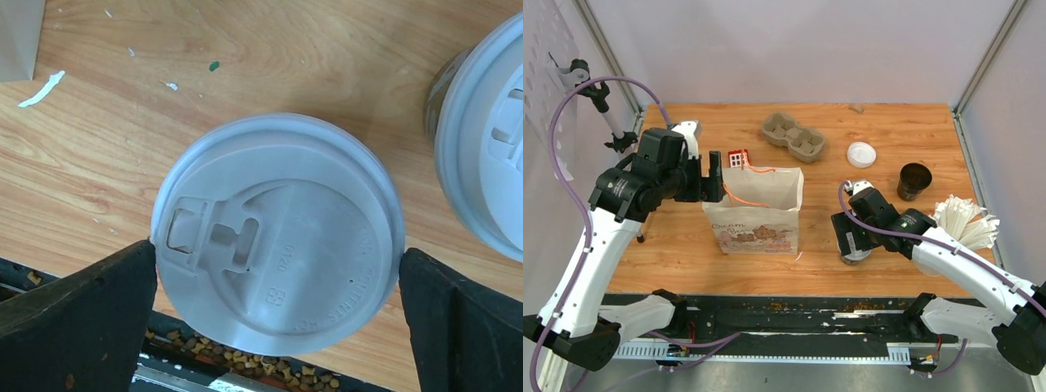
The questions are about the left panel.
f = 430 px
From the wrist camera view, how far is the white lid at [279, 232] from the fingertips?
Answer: 0.5 in
